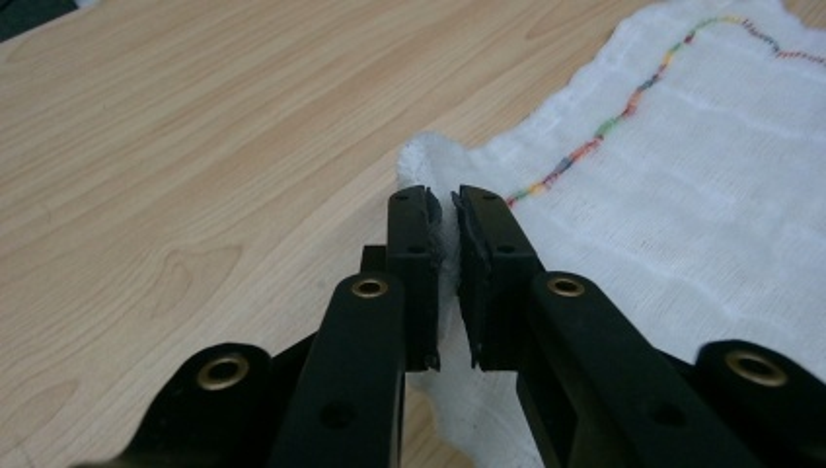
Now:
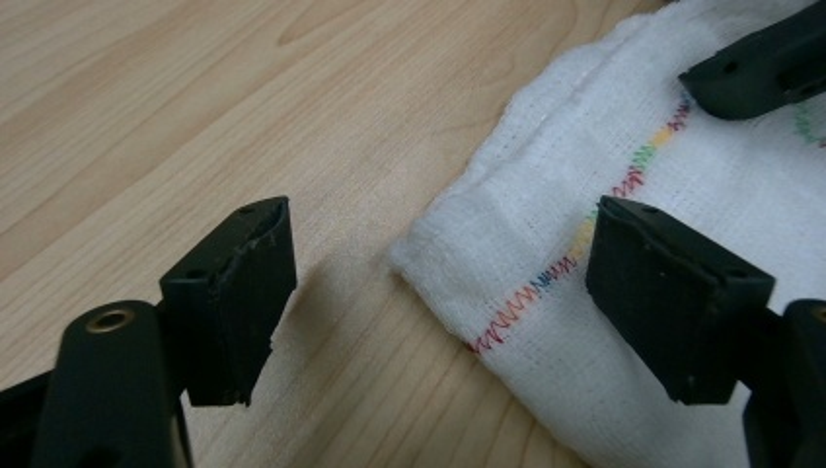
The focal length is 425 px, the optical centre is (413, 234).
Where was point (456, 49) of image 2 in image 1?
[643, 51]
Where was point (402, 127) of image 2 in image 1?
[615, 92]
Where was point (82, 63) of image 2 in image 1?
[401, 39]
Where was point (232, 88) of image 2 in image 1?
[501, 61]
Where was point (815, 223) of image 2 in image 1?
out of view
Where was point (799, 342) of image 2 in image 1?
on the gripper
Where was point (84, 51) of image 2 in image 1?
[400, 33]
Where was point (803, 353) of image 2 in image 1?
on the gripper
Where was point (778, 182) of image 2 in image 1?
out of view
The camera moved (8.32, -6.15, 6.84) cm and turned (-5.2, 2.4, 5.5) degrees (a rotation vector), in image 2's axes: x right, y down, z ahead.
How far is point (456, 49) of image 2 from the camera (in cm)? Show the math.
Match in image 1: (643, 51)
Lens distortion: small
With the camera's turn undone = (643, 51) rotated by (5.2, -2.4, -5.5) degrees = (610, -14)
Disparity in x = 610 - 456 = 154 px
Pixels from centre = 610 - 413 = 197 px
Depth = (focal length * move right - pixels from centre * move ahead) / disparity = (425 * 8.32 - 197 * 6.84) / 154 = (3536 - 1347.48) / 154 = 2188.52 / 154 = 14.2 cm
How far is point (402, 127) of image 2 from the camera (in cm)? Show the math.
Match in image 1: (615, 92)
Lens distortion: small
With the camera's turn undone = (615, 92) rotated by (5.2, -2.4, -5.5) degrees = (584, 32)
Disparity in x = 584 - 402 = 182 px
Pixels from centre = 584 - 413 = 171 px
Depth = (focal length * move right - pixels from centre * move ahead) / disparity = (425 * 8.32 - 171 * 6.84) / 182 = (3536 - 1169.64) / 182 = 2366.36 / 182 = 13.0 cm
